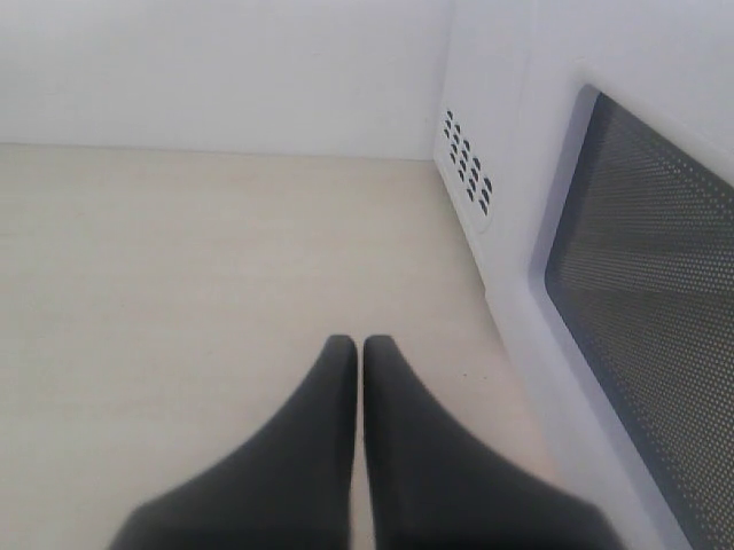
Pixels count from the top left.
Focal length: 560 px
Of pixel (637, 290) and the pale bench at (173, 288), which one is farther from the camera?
The pale bench at (173, 288)

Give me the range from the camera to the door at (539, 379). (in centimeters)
About 36.0 cm

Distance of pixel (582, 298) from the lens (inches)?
About 12.6 in

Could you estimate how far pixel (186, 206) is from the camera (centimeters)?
About 57.0 cm

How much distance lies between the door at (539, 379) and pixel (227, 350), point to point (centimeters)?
About 21.1 cm

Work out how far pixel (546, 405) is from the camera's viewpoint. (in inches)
About 13.8 in

